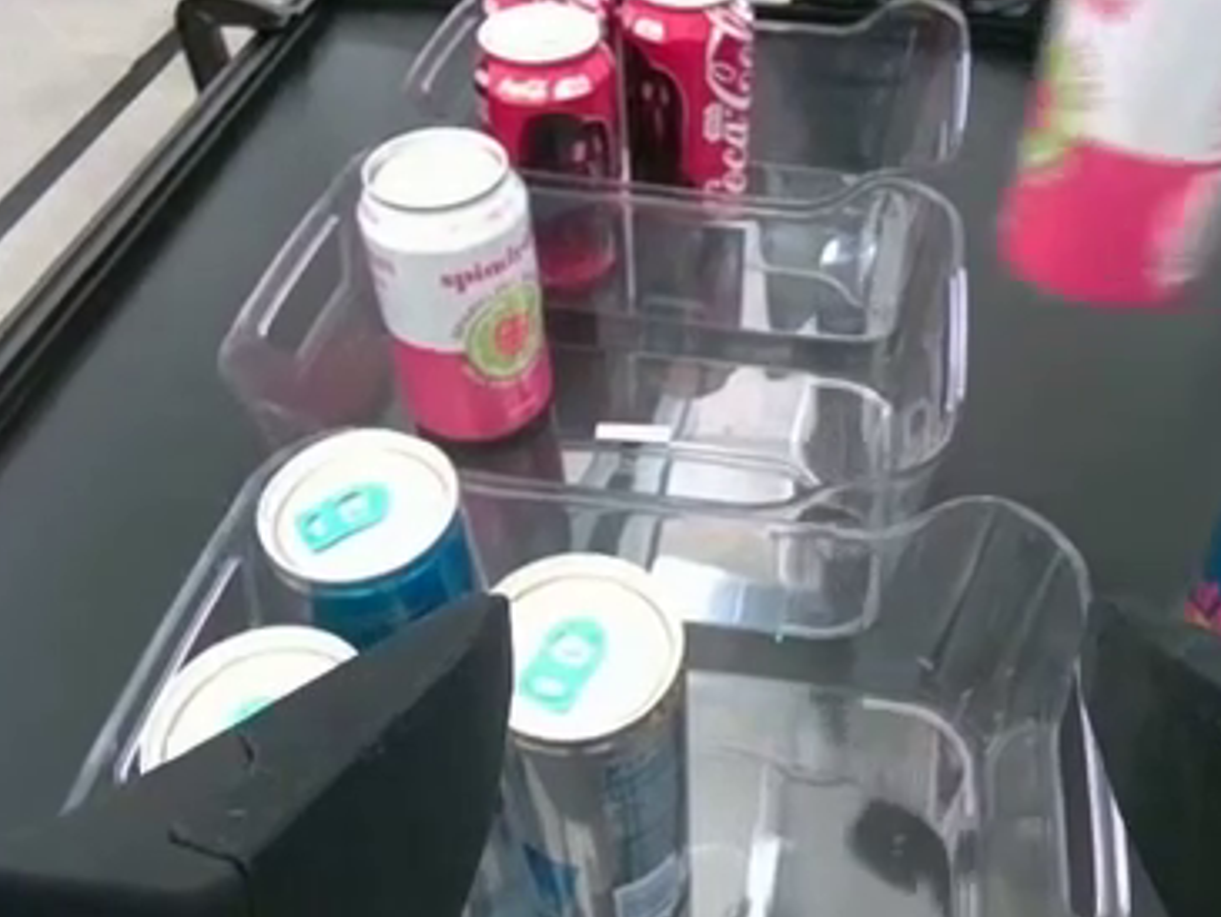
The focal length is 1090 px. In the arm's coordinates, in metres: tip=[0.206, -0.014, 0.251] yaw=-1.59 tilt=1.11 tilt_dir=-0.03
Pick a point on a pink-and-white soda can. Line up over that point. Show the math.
Pink-and-white soda can: at (1155, 71)
Going straight down, the gripper lands: below the picture
Gap right in the picture ≈ 0.083 m
Gap up in the picture ≈ 0.155 m
Picture right, in the arm's axes = (cos(yaw), sin(yaw)) = (cos(-1.59), sin(-1.59)) = (-0.019, -1.000)
Picture up, in the arm's axes = (-sin(yaw), cos(yaw)) = (1.000, -0.019)
Move = gap right × picture right + gap up × picture up = 0.083 × (-0.019, -1.000) + 0.155 × (1.000, -0.019) = (0.153, -0.086) m
Goal = tip + move = (0.206, -0.014) + (0.153, -0.086) = (0.359, -0.100) m
Distance to move = √(0.153² + (-0.086)²) = 0.176 m
Lined up already (within 0.02 m)? 0.176 ≥ 0.02, so no
